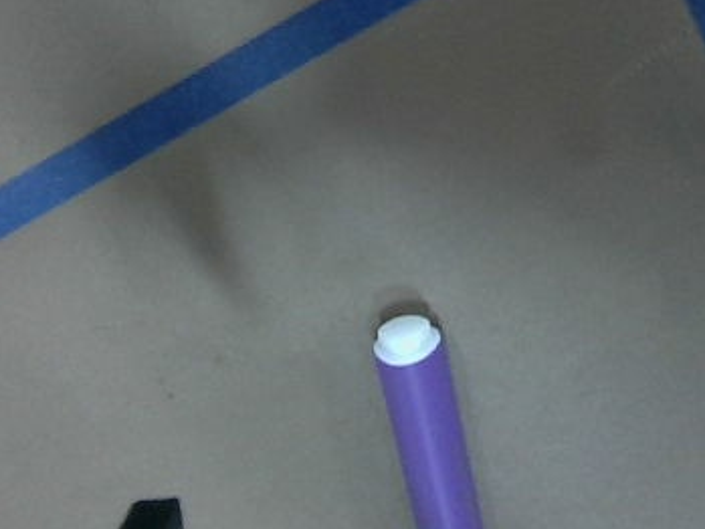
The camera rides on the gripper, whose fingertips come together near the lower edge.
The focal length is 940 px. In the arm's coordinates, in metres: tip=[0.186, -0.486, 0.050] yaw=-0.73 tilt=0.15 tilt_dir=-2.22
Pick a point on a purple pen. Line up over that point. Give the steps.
Purple pen: at (411, 356)
Where the gripper would land: (446, 383)
Error right in the picture ≈ -0.007 m
Error up in the picture ≈ 0.007 m
Picture right, in the arm's axes = (cos(yaw), sin(yaw)) = (cos(-0.73), sin(-0.73)) = (0.745, -0.667)
Picture up, in the arm's axes = (-sin(yaw), cos(yaw)) = (0.667, 0.745)
Move = error right · picture right + error up · picture up = -0.007 · (0.745, -0.667) + 0.007 · (0.667, 0.745) = (-0.001, 0.010) m
New position = tip + move = (0.186, -0.486) + (-0.001, 0.010) = (0.185, -0.476) m
Distance to move = √((-0.001)² + 0.010²) = 0.010 m
Lined up before the move (within 0.02 m)? 0.010 < 0.02, so yes
